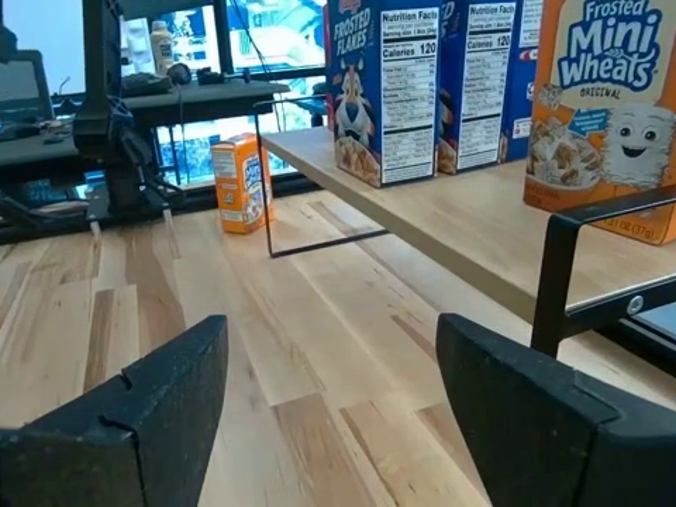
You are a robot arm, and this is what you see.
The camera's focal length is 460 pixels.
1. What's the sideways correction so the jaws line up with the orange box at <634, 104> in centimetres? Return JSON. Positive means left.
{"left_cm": -12.7}
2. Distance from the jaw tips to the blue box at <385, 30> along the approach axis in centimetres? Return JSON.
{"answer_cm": 18.3}
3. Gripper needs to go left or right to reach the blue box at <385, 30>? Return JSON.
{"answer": "right"}
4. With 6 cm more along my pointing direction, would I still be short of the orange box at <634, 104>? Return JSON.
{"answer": true}
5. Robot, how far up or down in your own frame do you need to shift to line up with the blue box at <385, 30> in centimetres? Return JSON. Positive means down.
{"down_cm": -8.4}
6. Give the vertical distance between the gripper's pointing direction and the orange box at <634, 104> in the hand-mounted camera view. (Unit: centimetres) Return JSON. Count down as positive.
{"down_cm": -4.8}
